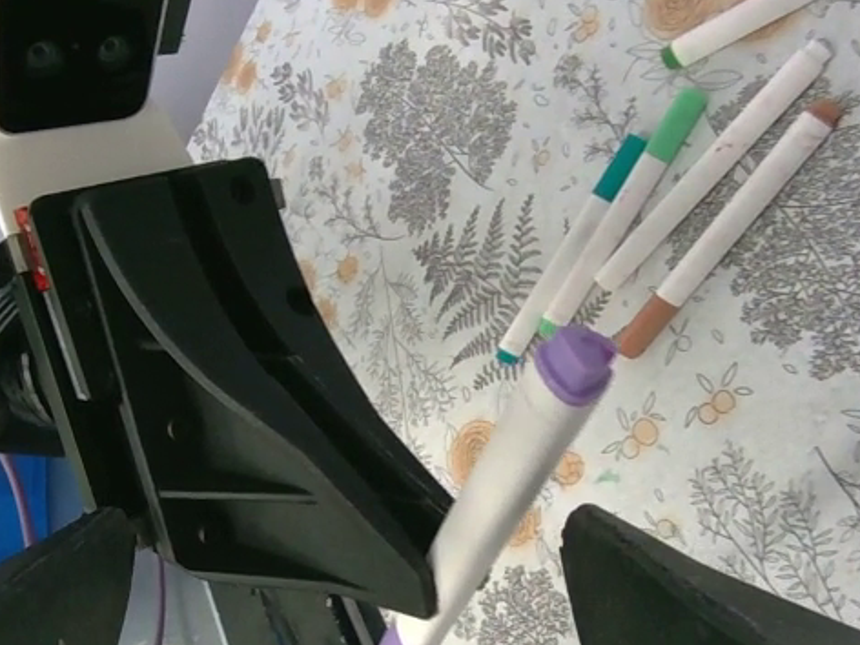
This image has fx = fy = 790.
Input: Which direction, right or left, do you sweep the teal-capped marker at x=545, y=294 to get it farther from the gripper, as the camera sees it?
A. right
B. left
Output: A.
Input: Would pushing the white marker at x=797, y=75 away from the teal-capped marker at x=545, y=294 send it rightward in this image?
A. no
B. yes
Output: B.
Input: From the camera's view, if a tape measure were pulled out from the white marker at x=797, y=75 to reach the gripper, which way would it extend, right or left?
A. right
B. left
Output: B.
